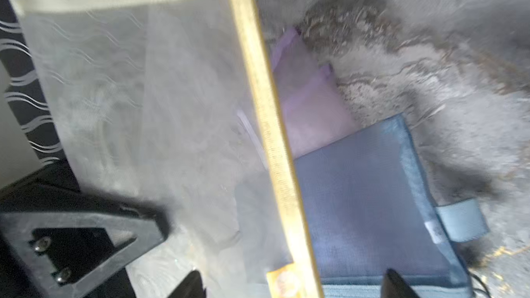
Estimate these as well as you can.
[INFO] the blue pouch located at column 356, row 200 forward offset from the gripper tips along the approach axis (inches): 4.7
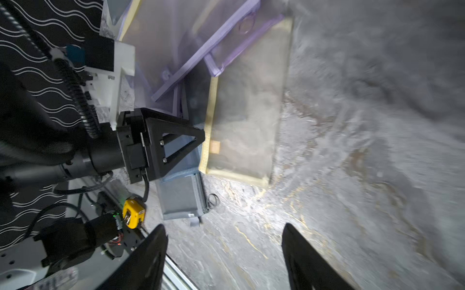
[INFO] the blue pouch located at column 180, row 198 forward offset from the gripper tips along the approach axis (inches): 7.0
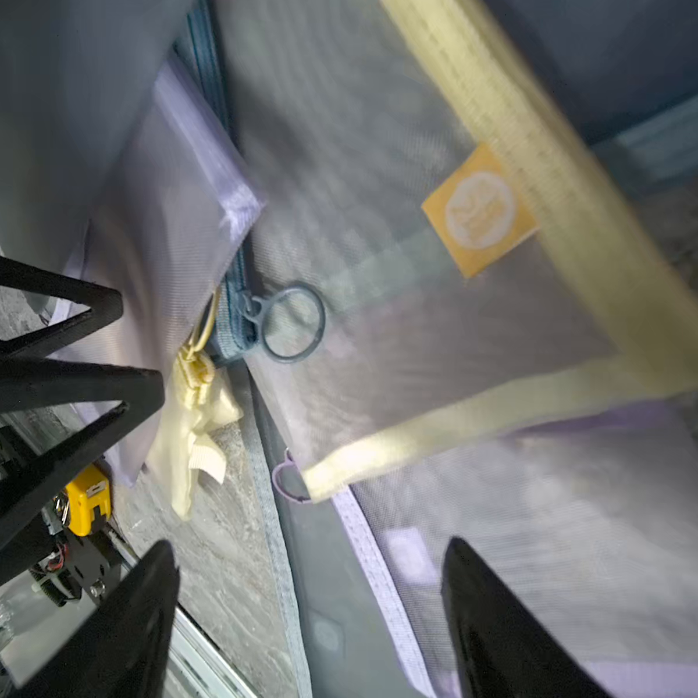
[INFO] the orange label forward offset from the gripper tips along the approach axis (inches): 1.9
